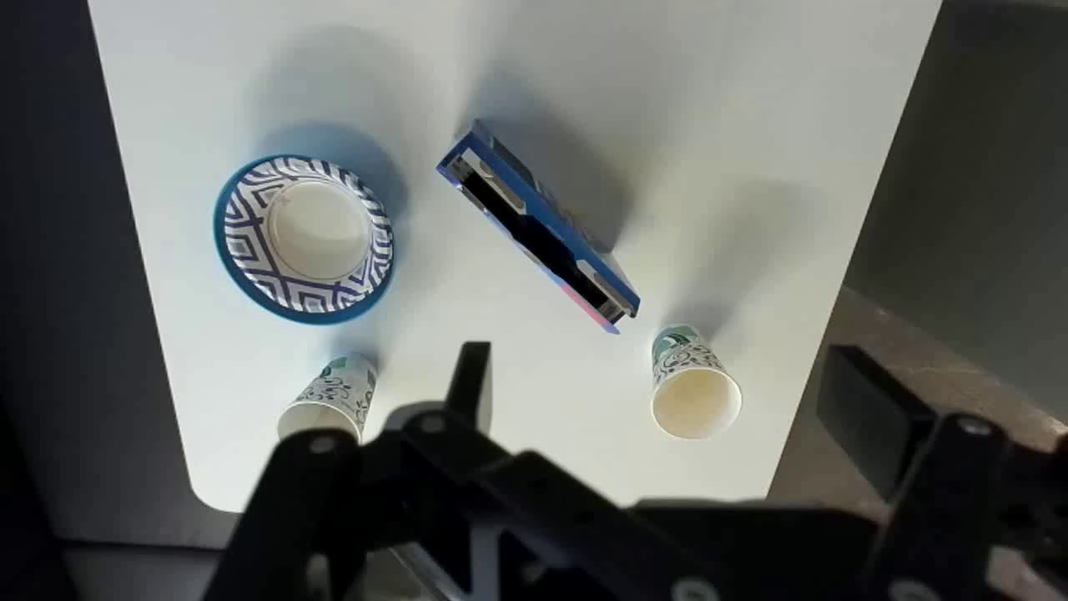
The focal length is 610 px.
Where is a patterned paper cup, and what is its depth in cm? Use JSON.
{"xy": [689, 367], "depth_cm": 60.8}
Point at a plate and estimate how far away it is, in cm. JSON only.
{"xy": [320, 229], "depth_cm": 61.0}
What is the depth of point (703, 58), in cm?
56.1
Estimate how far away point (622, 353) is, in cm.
70.6
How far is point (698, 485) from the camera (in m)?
0.795
